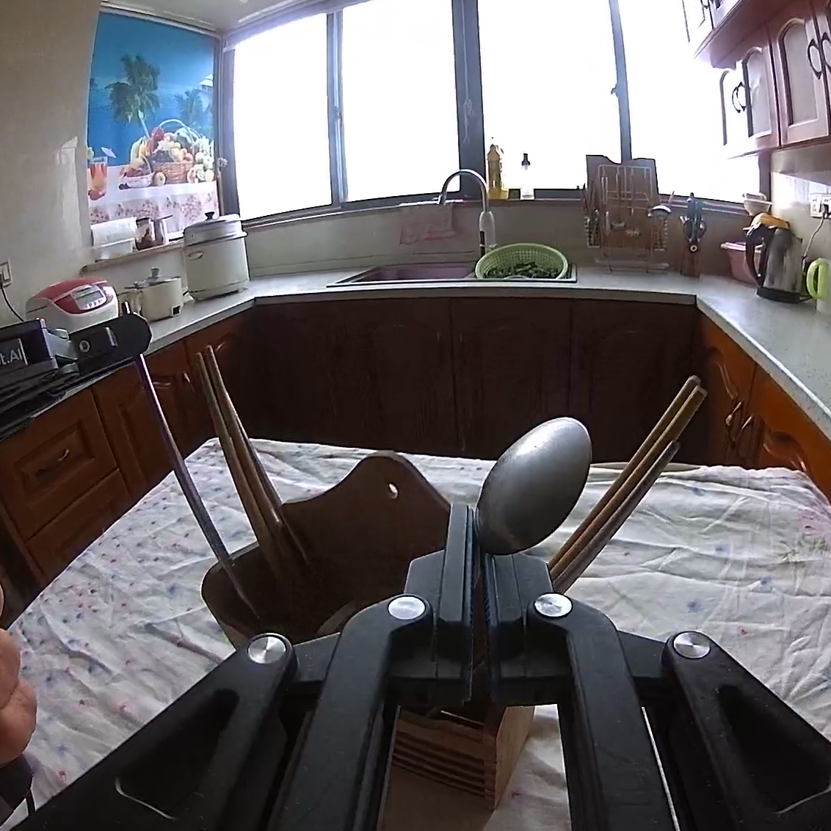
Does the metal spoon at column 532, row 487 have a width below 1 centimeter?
nope

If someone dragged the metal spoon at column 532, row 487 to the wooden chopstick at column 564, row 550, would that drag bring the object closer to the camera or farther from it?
farther

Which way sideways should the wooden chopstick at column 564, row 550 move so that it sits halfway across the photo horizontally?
left

